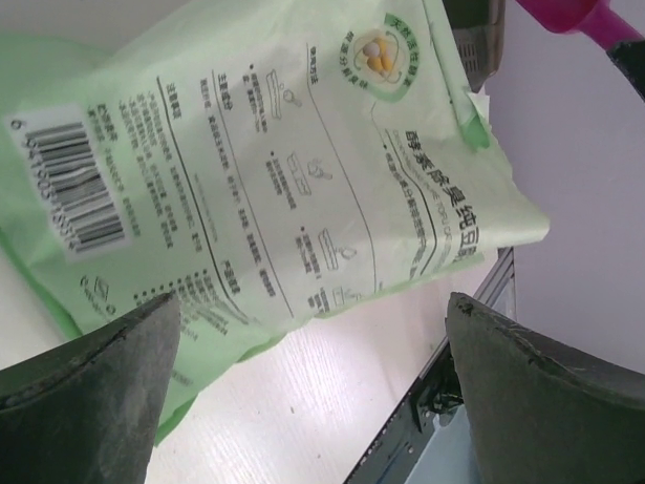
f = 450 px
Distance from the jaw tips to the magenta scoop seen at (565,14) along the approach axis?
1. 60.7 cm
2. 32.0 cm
2.
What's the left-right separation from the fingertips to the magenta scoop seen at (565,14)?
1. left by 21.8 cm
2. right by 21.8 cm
2.
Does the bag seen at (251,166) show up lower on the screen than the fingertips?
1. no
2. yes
1.
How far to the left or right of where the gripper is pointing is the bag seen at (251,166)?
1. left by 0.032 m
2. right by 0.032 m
1.
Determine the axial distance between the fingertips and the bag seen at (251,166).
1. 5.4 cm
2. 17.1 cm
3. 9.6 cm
3.
